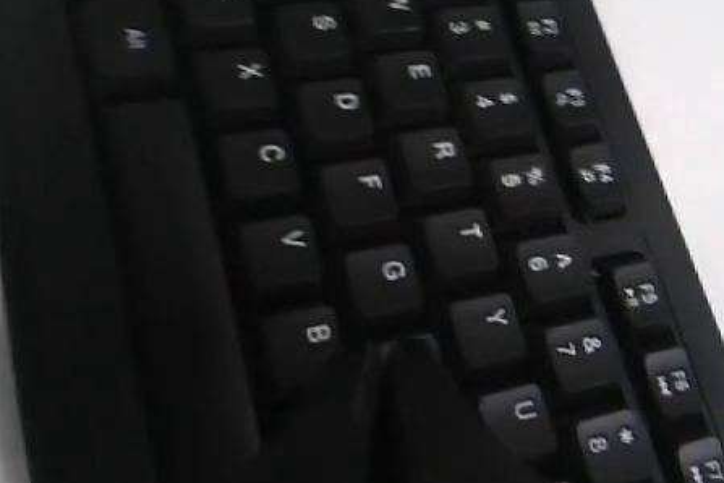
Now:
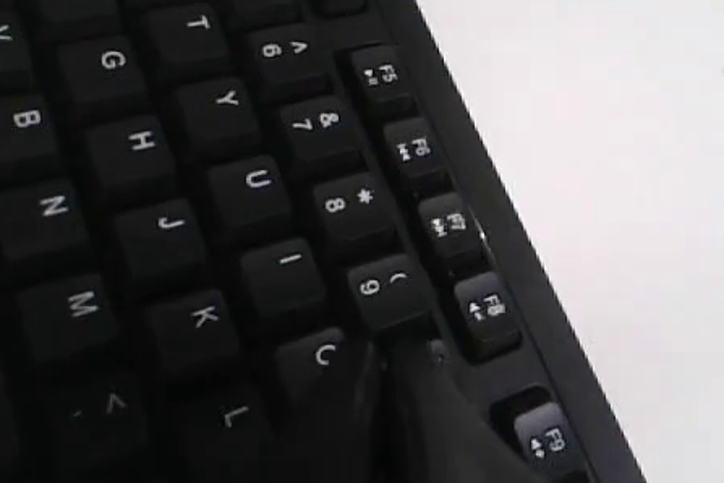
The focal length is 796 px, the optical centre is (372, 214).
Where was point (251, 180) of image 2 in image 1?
[516, 409]
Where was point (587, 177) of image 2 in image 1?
out of view
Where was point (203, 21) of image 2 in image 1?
[474, 230]
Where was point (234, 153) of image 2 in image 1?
[496, 373]
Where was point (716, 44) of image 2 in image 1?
out of view
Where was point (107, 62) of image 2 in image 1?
[387, 272]
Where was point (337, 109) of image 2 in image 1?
[597, 332]
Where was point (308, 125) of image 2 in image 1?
[570, 349]
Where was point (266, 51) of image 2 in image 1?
[531, 263]
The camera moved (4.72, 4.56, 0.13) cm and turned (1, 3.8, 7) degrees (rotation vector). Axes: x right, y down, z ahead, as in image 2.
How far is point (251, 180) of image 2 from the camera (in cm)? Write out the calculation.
Match in image 1: (516, 409)
Lens distortion: small
Without the rotation = (516, 409) rotated by (-1, -3.8, -7) degrees = (486, 406)
Disparity in x = 486 - 251 = 235 px
Pixels from centre = 486 - 372 = 114 px
Depth = (focal length * move right - pixels from centre * move ahead) / disparity = (796 * 4.72 - 114 * 0.13) / 235 = (3757.12 - 14.82) / 235 = 3742.3 / 235 = 15.9 cm
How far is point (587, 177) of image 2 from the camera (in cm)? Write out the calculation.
Match in image 1: out of view, so can't triangulate
Depth ≈ 21.7 cm
